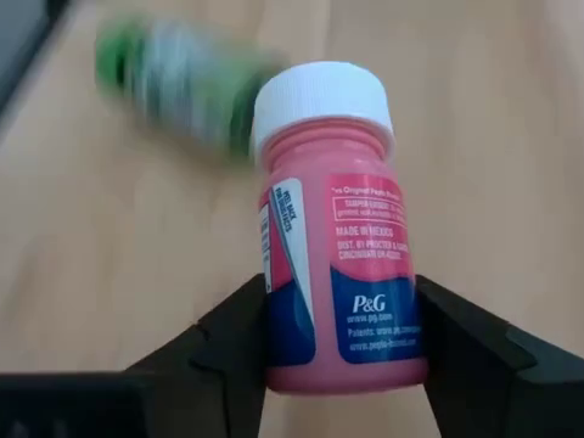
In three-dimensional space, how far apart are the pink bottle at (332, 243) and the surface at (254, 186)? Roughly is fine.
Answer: 0.13 m.
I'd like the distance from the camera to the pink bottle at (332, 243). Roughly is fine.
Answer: 0.08 m.
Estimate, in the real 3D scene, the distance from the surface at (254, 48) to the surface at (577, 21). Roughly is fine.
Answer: 0.21 m.
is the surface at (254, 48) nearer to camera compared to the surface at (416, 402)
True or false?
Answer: False.
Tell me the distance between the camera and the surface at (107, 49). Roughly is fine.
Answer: 0.21 m.
